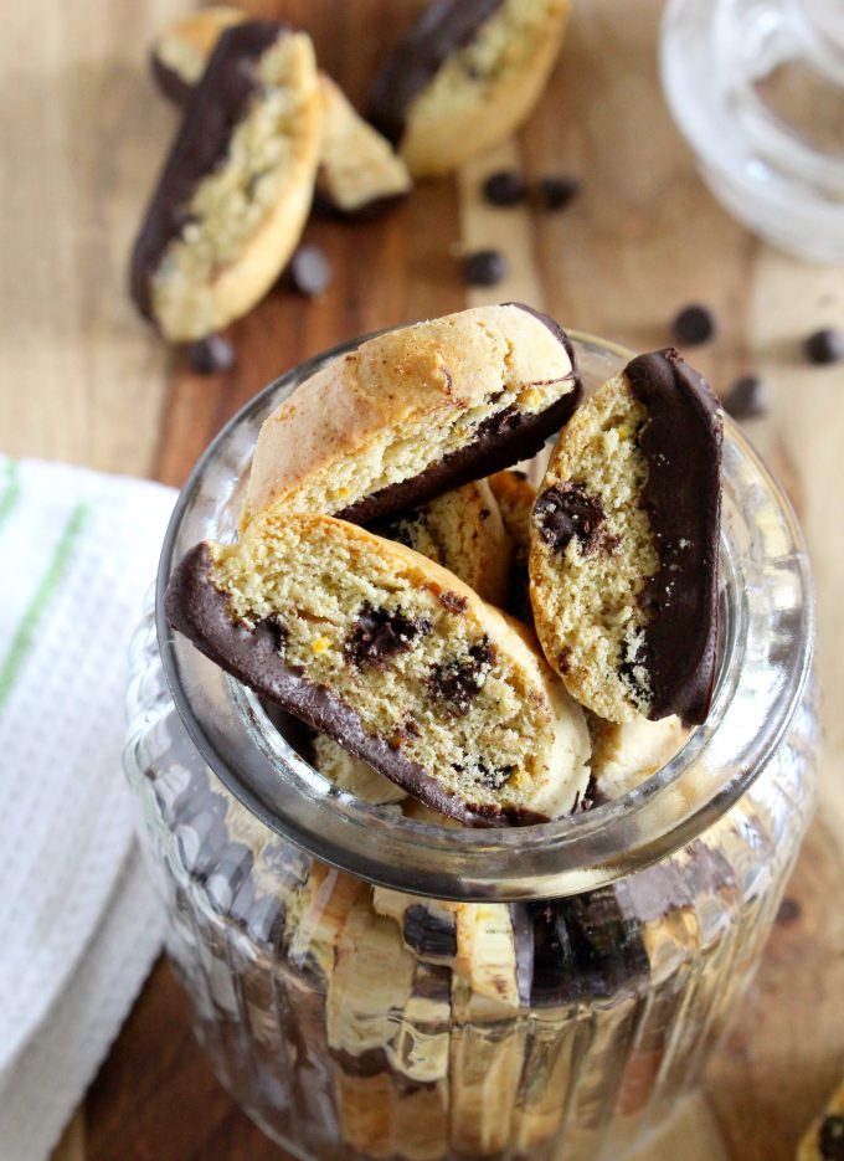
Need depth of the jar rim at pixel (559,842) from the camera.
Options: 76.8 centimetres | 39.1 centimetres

39.1 centimetres

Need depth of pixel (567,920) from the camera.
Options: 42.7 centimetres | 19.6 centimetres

42.7 centimetres

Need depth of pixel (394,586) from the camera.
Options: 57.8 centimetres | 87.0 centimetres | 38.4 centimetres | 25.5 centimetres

38.4 centimetres

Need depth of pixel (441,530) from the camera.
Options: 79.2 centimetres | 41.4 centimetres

41.4 centimetres

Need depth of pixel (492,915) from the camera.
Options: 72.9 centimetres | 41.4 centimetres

41.4 centimetres

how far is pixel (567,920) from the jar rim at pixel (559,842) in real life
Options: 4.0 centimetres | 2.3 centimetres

4.0 centimetres

